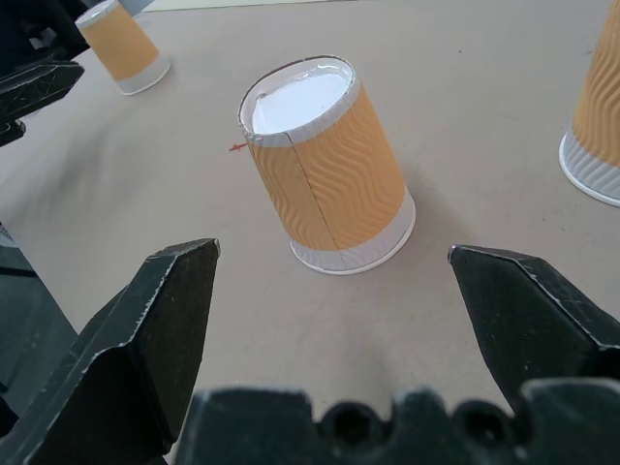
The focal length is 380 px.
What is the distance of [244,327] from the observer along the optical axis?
0.202 meters

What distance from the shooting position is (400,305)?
17.9 centimetres

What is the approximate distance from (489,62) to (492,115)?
0.186ft

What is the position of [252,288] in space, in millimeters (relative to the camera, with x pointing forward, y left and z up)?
(216, 30, -33)

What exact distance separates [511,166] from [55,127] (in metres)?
0.529

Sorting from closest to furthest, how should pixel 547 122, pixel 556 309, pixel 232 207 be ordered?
pixel 556 309 < pixel 547 122 < pixel 232 207

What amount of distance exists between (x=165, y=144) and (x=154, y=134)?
31 mm

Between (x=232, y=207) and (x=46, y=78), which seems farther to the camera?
(x=46, y=78)

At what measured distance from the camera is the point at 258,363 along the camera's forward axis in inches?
7.33

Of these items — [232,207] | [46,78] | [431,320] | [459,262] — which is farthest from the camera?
[46,78]

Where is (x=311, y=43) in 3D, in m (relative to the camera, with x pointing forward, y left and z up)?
(0.376, -0.006, 0.184)

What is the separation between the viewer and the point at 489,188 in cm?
20.1

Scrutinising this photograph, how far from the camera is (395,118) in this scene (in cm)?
26.1

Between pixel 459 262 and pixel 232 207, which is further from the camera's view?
pixel 232 207

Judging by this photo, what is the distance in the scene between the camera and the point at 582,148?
180mm

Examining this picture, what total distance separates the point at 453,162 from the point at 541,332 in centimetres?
16.8

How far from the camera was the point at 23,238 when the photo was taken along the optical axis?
1.107ft

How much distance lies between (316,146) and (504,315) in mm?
97

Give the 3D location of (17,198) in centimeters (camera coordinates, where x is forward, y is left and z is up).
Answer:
(39.3, 29.9, 3.3)

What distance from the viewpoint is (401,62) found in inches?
11.75

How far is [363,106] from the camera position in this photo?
159 millimetres

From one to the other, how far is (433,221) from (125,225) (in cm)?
22.8

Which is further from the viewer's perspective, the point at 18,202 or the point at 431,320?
the point at 18,202
